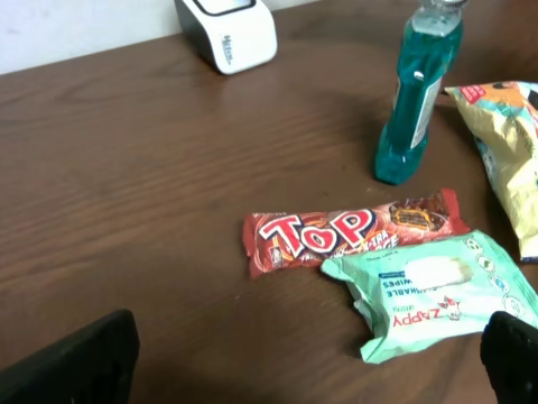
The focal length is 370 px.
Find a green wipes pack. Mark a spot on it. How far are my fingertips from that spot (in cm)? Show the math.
Where the fingertips would meet: pixel (303, 331), depth: about 9.5 cm
Green wipes pack: pixel (430, 287), depth: about 21.8 cm
Forward = object depth - fingertip depth = 21.8 - 9.5 = 12.3 cm
Right of the fingertips: about 7.5 cm
Down from the fingertips: about 1.7 cm
Straight-line distance = sqrt(forward^2 + right^2 + down^2) = sqrt(12.3^2 + 7.5^2 + 1.7^2) = 14.5 cm
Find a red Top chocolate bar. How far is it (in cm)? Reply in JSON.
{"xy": [288, 240], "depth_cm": 25.6}
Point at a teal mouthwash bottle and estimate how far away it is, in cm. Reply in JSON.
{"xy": [433, 28], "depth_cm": 23.3}
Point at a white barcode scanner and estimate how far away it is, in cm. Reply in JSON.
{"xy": [229, 26], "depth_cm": 41.4}
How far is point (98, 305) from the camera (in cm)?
24.4
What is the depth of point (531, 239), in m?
0.24
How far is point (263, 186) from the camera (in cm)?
32.1
